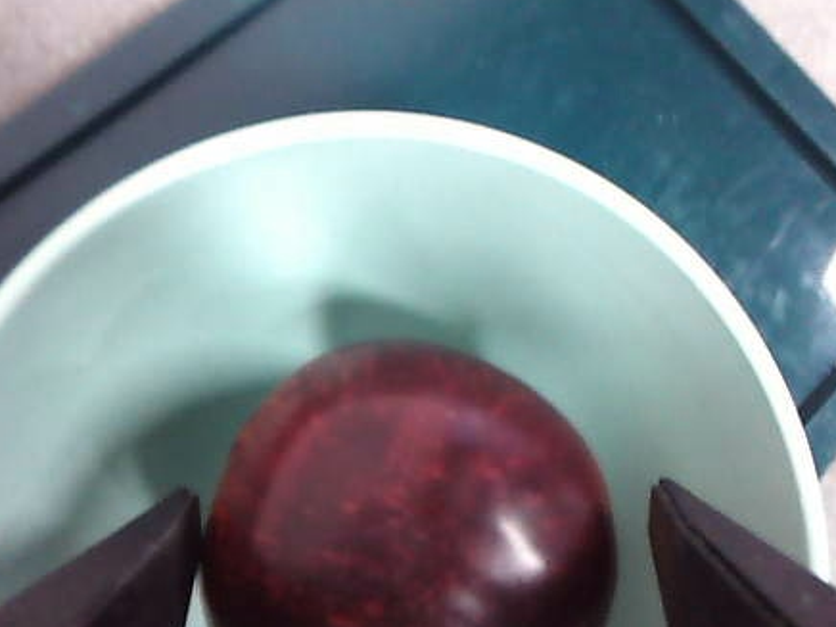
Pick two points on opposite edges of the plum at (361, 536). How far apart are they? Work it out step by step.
Real size ≈ 5.3 cm
Opposite edges: (217, 491), (607, 613)
Size in the image = √((607 − 217)² + (613 − 491)²) = 409 px
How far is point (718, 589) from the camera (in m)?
0.098
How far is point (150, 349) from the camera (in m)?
0.144
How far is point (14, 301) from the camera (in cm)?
11.2
